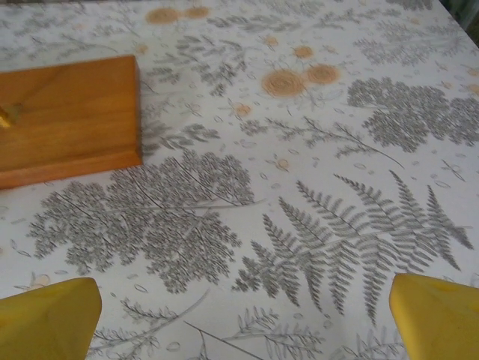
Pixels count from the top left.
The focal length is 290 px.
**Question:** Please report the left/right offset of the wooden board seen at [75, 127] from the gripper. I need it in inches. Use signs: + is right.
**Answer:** -5.1

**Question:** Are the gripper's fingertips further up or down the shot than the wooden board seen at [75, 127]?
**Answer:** down

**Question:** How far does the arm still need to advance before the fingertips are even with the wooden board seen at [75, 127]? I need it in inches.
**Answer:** 6.0

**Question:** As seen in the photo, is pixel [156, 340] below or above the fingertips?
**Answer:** below

